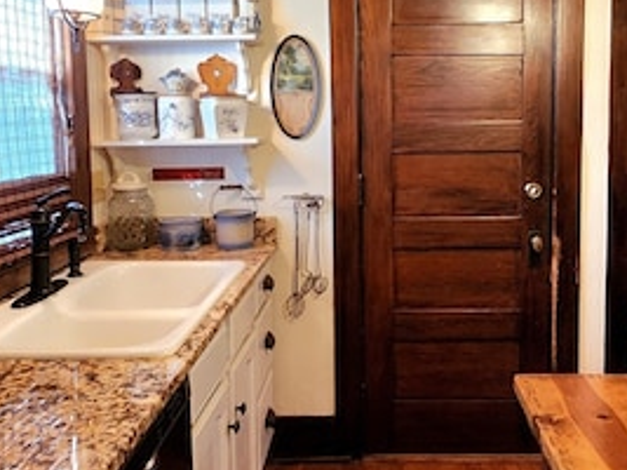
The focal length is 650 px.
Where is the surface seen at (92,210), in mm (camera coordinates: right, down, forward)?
(-813, -110, 2589)

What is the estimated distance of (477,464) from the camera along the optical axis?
2.70 meters

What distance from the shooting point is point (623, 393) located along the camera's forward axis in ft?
4.93

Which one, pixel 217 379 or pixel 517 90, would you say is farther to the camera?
pixel 517 90

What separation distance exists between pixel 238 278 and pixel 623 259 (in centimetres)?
155

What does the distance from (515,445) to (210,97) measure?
1866mm

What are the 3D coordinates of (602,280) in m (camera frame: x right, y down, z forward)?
(1.19, 0.18, 2.57)

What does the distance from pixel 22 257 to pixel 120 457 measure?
1.15 metres

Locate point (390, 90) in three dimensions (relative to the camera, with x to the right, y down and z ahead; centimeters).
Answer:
(32, -58, 252)

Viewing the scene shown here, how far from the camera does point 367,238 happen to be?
2.65 meters

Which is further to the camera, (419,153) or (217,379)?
(419,153)

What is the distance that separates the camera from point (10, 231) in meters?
2.05

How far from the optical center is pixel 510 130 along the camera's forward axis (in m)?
2.48

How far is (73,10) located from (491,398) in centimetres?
209

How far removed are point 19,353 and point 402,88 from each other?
1.61 metres

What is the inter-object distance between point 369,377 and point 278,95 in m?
1.21

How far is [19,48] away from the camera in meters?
2.11

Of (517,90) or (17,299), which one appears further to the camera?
(517,90)

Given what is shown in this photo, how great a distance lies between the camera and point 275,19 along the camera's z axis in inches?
100

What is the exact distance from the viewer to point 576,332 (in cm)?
261

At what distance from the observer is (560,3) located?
237cm
